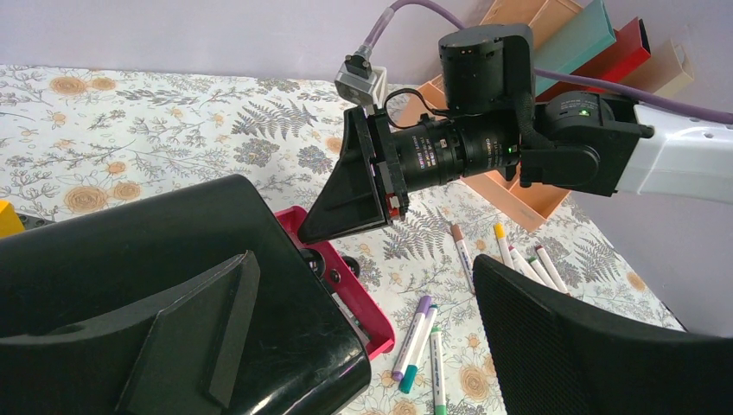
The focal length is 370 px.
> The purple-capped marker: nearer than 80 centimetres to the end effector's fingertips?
yes
